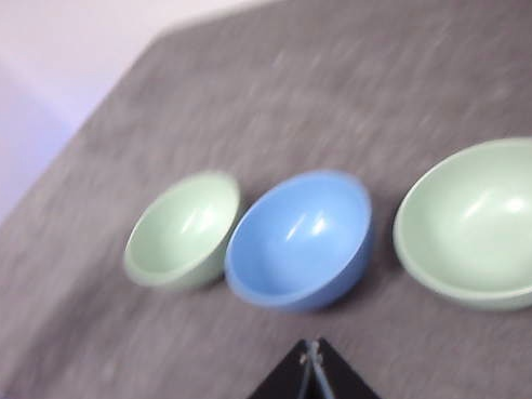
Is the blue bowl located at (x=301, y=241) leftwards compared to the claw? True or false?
True
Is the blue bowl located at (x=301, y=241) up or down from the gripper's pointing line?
Down
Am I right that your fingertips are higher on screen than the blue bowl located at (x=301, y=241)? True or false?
False
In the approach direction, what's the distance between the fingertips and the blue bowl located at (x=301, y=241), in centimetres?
32.8 centimetres
